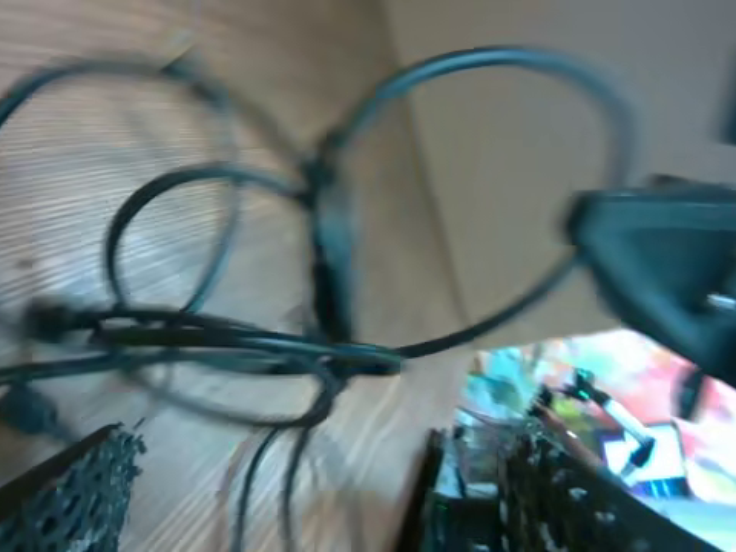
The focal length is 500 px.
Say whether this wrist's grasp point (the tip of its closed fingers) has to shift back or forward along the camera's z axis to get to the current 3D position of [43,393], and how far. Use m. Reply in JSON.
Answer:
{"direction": "forward", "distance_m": 0.101}

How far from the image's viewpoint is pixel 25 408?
18.8cm

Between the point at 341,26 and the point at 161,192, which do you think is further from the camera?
the point at 341,26

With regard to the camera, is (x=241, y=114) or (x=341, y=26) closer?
(x=241, y=114)

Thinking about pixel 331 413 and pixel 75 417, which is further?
pixel 331 413

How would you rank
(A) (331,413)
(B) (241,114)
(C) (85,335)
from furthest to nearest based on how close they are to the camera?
(A) (331,413) > (B) (241,114) > (C) (85,335)

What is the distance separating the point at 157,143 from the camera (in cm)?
28.8

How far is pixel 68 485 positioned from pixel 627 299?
182 mm

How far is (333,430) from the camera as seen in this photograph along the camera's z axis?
0.419 meters

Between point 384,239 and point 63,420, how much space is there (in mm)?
467

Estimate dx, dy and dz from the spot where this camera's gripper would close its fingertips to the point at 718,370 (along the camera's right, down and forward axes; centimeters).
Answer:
(13.5, 0.0, 9.4)

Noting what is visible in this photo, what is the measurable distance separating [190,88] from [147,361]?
189 millimetres

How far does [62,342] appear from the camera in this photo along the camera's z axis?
0.208m

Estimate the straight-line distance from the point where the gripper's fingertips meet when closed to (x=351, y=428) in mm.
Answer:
370

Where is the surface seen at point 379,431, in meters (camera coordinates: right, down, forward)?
(0.011, 0.158, 0.507)

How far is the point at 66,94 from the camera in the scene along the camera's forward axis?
23.5 cm

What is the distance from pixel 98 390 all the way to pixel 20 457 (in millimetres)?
43

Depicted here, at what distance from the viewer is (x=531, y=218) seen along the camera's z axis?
2.898ft

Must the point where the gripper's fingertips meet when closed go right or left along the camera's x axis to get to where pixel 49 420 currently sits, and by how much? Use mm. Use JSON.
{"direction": "left", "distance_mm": 124}

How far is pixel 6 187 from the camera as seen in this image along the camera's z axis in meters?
0.198

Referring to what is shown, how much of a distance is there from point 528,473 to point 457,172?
0.845m

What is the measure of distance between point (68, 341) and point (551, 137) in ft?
2.619

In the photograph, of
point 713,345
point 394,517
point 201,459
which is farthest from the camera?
point 394,517

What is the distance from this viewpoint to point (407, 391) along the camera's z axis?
0.603 meters

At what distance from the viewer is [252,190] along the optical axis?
1.228 feet

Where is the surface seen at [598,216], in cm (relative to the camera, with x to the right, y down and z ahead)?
(7.7, -2.0, 17.4)

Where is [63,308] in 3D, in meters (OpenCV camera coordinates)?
(-0.137, 0.015, 0.212)
